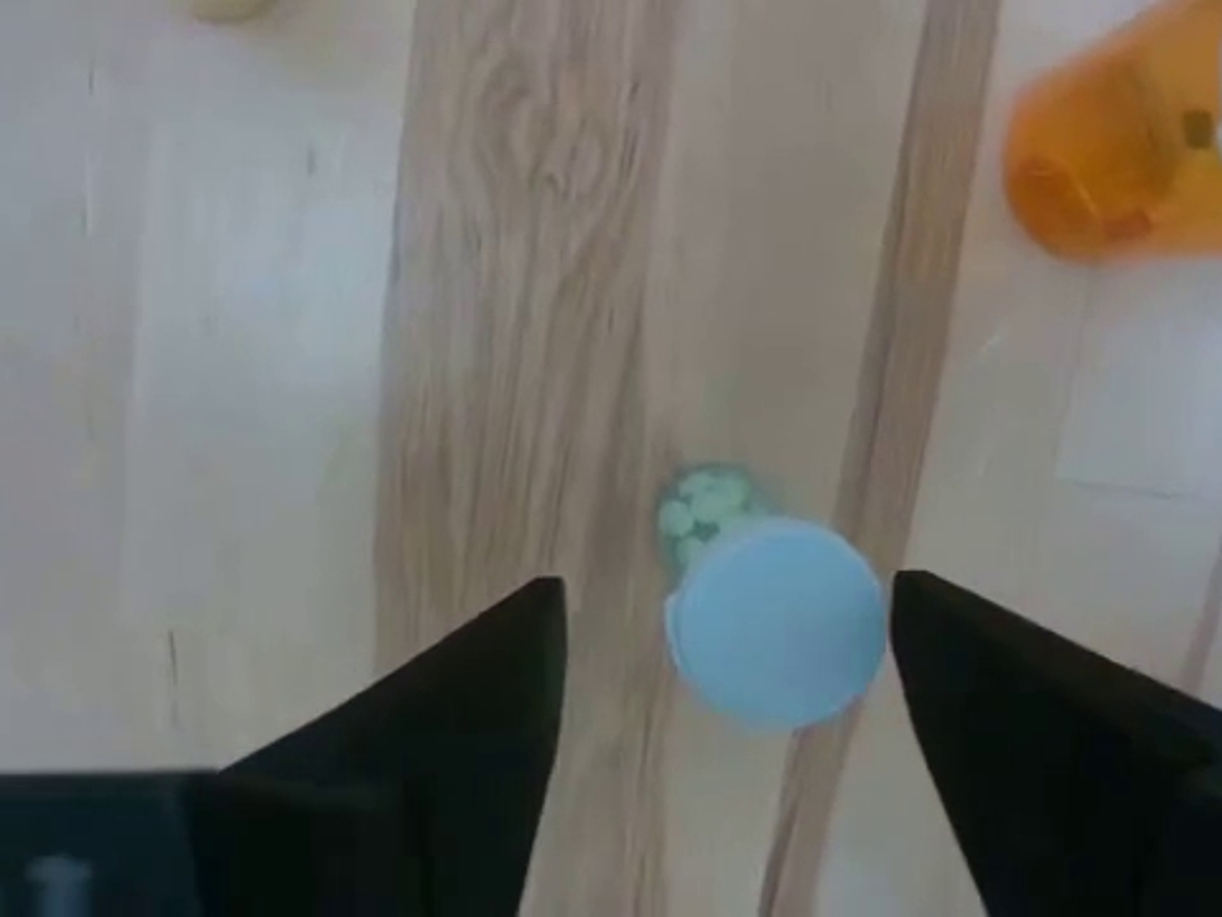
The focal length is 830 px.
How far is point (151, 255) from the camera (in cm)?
14.2
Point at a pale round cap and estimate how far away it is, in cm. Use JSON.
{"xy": [775, 620], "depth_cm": 9.4}
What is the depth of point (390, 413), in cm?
15.0
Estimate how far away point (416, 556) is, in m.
0.155
